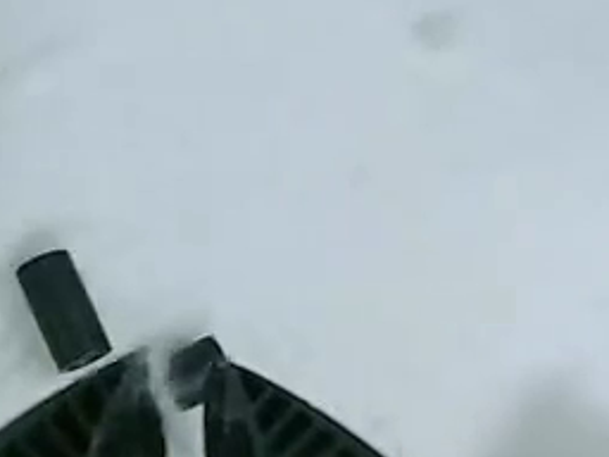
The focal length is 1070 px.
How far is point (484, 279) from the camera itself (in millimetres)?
348

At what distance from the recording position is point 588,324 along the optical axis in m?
0.351

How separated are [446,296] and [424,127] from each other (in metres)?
0.057

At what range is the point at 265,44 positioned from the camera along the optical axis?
1.171 feet

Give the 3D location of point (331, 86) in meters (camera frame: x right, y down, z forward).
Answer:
(0.009, -0.047, 0.357)

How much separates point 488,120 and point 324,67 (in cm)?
5.8

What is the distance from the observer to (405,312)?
0.341m

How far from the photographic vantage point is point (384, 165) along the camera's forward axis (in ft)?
1.157

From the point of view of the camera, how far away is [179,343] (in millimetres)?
325

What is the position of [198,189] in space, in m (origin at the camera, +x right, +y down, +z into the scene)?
(-0.034, -0.013, 0.339)

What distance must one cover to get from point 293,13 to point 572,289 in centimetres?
12.9

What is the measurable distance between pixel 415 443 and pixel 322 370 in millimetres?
36

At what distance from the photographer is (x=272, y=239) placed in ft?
1.114

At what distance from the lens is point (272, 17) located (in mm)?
360

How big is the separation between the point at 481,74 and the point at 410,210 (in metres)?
0.056

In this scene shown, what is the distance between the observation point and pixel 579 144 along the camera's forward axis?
14.45 inches

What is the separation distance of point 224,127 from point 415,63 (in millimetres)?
70

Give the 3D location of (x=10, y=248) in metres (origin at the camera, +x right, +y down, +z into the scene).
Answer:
(-0.090, 0.006, 0.324)
